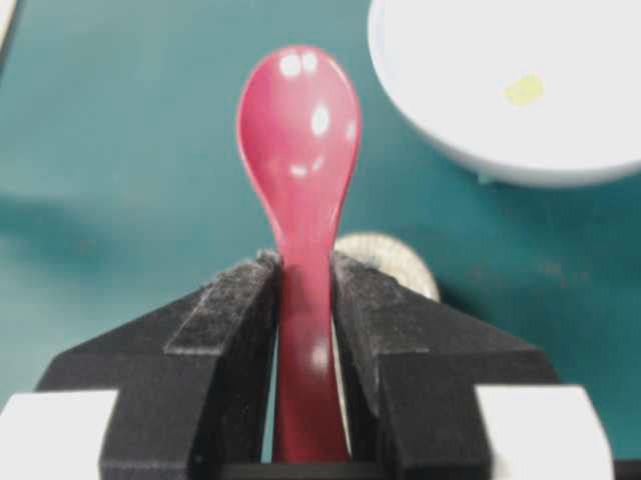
**Question:** how far behind the surface at (68, 320), depth-wise, is the surface at (109, 21)? I need it in millimetres. No need to be exact.
**Answer:** 108

**Question:** How far would I have to move to get from the surface at (610, 229) to the surface at (600, 50) in a straight line? I need it in millimetres. No need to be exact.
**Answer:** 95

**Question:** How far off is the surface at (581, 118) from the surface at (109, 21)? I need it in millimetres. No need to be exact.
**Answer:** 298

**Question:** Tell me the distance between the surface at (553, 123) and the surface at (141, 246). I need it in millimetres. No need to be exact.
**Answer:** 209

**Question:** Checking: how far is the surface at (610, 229) from my camera right now? I need it in millimetres. No need to be exact.
**Answer:** 287

**Question:** What's the range from the camera to the surface at (600, 50)? I need it in millimetres. No need to be exact.
**Answer:** 319

**Question:** How far away from the viewer does the surface at (581, 118) sit? I need it in millimetres. No need to be exact.
**Answer:** 304

**Question:** So how far away from us is the surface at (553, 123) in this picture? I need it in millimetres. No need to be exact.
**Answer:** 306

